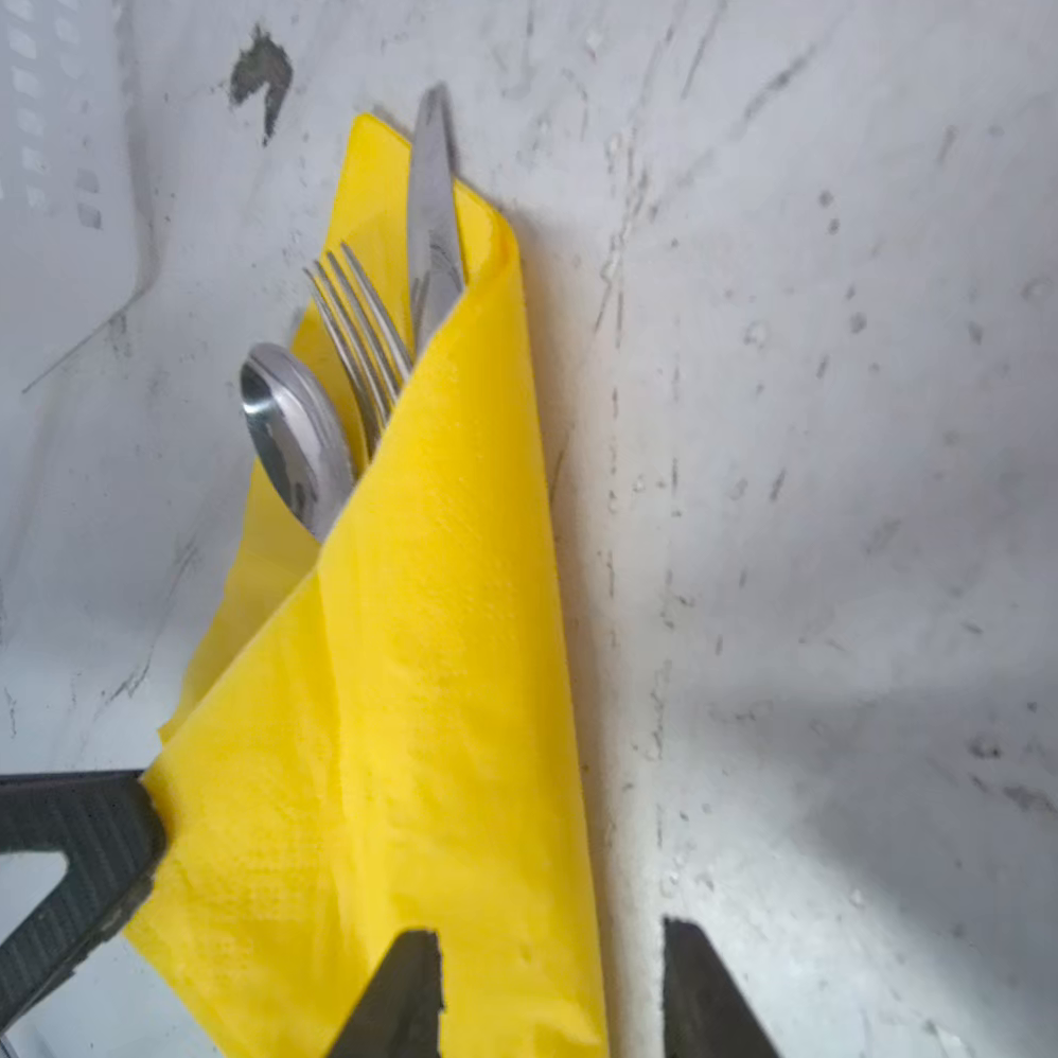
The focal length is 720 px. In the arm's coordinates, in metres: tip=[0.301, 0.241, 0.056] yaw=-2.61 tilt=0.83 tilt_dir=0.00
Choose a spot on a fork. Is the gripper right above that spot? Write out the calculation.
Fork: pixel (372, 351)
Where the gripper would land: (681, 859)
Offset right in the picture ≈ -0.073 m
Offset up in the picture ≈ 0.087 m
Picture right, in the arm's axes = (cos(yaw), sin(yaw)) = (cos(-2.61), sin(-2.61)) = (-0.862, -0.507)
Picture up, in the arm's axes = (-sin(yaw), cos(yaw)) = (0.507, -0.862)
Move = offset right × picture right + offset up × picture up = -0.073 × (-0.862, -0.507) + 0.087 × (0.507, -0.862) = (0.107, -0.038) m
Target = tip + move = (0.301, 0.241) + (0.107, -0.038) = (0.408, 0.203) m
Length of the move = √(0.107² + (-0.038)²) = 0.114 m
Lined up (within 0.02 m)? 0.114 ≥ 0.02, so no
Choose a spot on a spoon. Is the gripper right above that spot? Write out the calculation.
Spoon: pixel (287, 408)
Where the gripper would land: (681, 859)
Offset right in the picture ≈ -0.093 m
Offset up in the picture ≈ 0.077 m
Picture right, in the arm's axes = (cos(yaw), sin(yaw)) = (cos(-2.61), sin(-2.61)) = (-0.862, -0.507)
Picture up, in the arm's axes = (-sin(yaw), cos(yaw)) = (0.507, -0.862)
Move = offset right × picture right + offset up × picture up = -0.093 × (-0.862, -0.507) + 0.077 × (0.507, -0.862) = (0.119, -0.019) m
Target = tip + move = (0.301, 0.241) + (0.119, -0.019) = (0.420, 0.222) m
Length of the move = √(0.119² + (-0.019)²) = 0.121 m
Lined up (within 0.02 m)? 0.121 ≥ 0.02, so no
